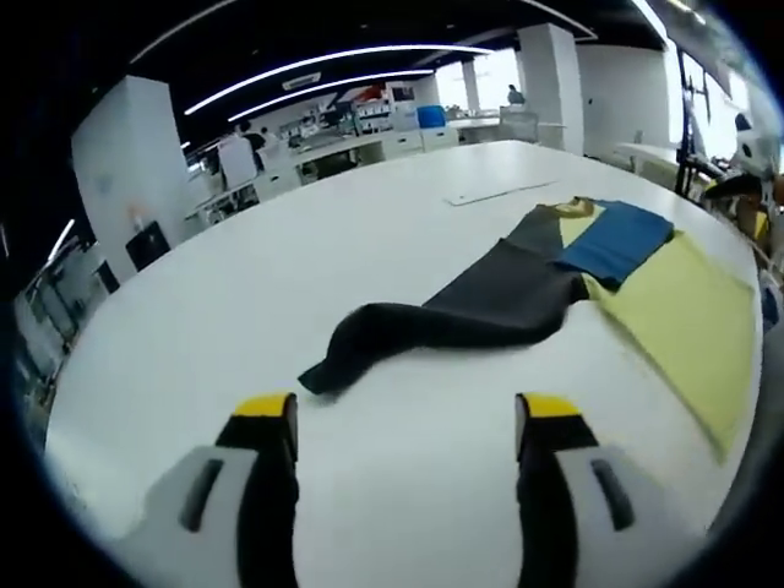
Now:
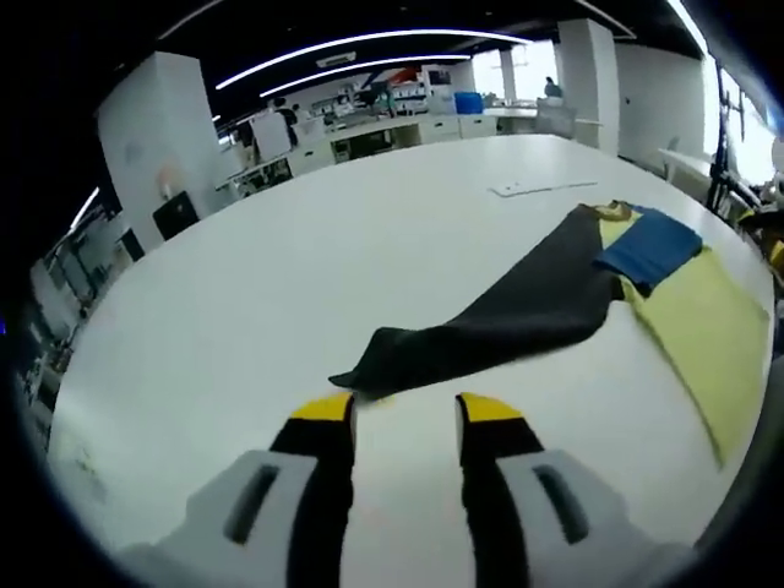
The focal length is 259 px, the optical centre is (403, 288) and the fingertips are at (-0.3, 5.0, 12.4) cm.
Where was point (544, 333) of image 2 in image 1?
[501, 335]
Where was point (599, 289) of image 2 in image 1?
[559, 291]
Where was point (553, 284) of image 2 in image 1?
[506, 289]
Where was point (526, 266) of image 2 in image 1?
[478, 271]
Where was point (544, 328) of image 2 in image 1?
[501, 330]
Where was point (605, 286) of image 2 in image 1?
[566, 287]
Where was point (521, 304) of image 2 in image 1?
[477, 306]
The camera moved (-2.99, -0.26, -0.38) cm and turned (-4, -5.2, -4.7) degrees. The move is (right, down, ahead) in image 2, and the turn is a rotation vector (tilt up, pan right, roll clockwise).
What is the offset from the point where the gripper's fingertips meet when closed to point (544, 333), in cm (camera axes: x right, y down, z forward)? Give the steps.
In image 1: (501, 335)
Lens distortion: too large to triangulate
Estimated depth: about 19.6 cm
Right of the camera: about 12.1 cm
Down from the camera: about 3.9 cm
From the fingertips = (right, down, depth) - fingertips = (12.1, 3.9, 19.6) - (-0.3, 5.0, 12.4) = (12.4, -1.1, 7.2) cm
Between the fingers? no
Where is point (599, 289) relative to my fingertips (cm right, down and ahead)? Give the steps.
In image 1: (559, 291)
Lens distortion: too large to triangulate
Estimated depth: about 21.6 cm
Right of the camera: about 20.8 cm
Down from the camera: about 0.1 cm
From the fingertips = (right, down, depth) - fingertips = (20.8, 0.1, 21.6) - (-0.3, 5.0, 12.4) = (21.1, -4.9, 9.2) cm
Between the fingers? no
